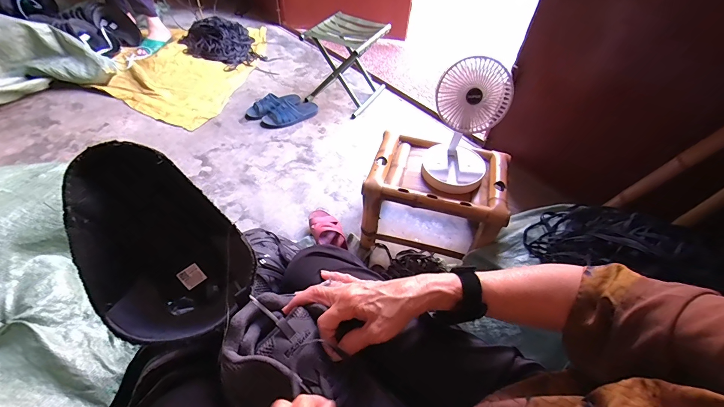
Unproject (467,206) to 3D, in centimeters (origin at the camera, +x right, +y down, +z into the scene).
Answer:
(25.7, 0.8, 80.6)

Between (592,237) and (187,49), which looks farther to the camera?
(187,49)

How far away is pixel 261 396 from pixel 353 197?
2.670ft

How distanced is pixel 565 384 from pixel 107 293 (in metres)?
0.512

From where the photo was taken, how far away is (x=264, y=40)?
6.416 ft

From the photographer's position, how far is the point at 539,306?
0.351 m

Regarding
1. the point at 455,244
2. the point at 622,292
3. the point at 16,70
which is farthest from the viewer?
the point at 16,70

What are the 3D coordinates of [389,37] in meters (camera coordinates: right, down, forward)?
(0.168, -1.008, 2.013)

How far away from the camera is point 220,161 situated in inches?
49.10

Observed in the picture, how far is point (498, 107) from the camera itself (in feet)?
2.403

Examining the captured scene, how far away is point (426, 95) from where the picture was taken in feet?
5.345

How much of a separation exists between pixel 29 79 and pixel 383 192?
170.5cm

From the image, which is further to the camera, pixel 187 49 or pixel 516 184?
pixel 187 49

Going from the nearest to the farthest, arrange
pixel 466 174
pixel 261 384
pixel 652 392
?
pixel 652 392, pixel 261 384, pixel 466 174

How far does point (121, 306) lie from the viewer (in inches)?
14.59

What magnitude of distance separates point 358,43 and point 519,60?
2.093ft

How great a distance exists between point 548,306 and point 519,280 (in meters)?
0.039

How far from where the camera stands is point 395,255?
99.2 centimetres

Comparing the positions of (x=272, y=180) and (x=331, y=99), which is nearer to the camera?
(x=272, y=180)

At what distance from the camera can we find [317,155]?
1.292 metres

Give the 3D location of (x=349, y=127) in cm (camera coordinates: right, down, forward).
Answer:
(-5.3, -32.7, 142.2)

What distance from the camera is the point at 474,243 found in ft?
2.852

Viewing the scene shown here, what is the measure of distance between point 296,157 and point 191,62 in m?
0.926
